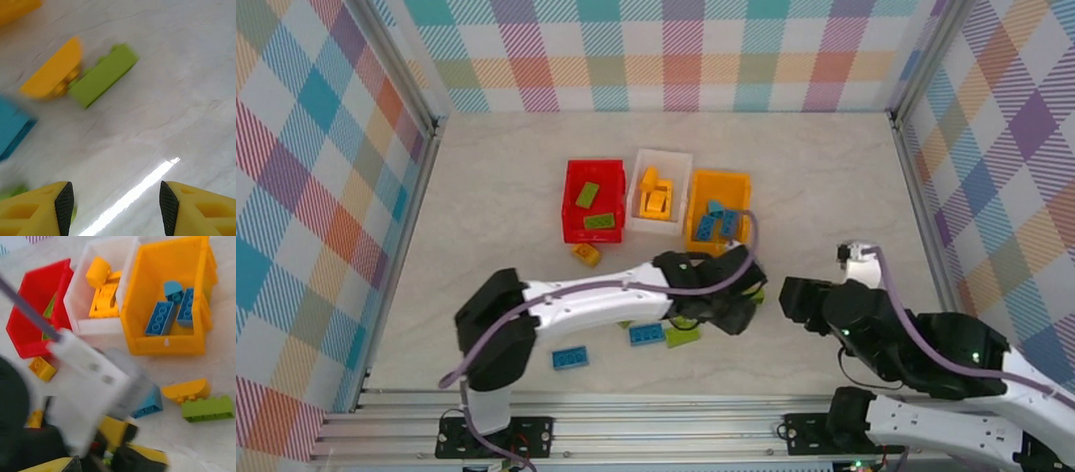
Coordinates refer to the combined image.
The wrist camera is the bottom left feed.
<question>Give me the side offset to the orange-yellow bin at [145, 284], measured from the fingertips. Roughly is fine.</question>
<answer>Left by 0.02 m.</answer>
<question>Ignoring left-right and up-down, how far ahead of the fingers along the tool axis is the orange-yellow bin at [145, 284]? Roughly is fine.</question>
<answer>~0.40 m.</answer>
